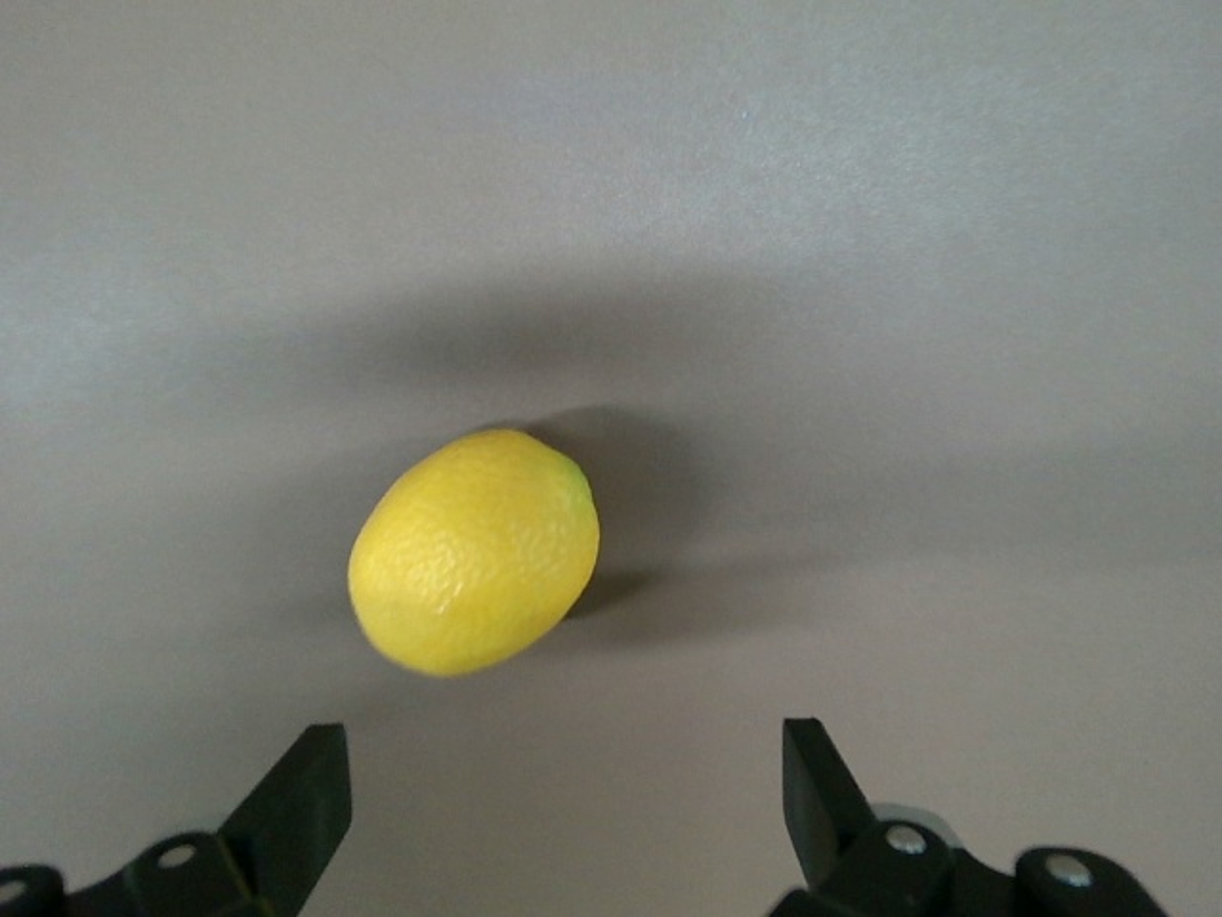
What does the lemon located at (478, 549) measure across (cm)? No need to be exact.

That'd be about 8 cm.

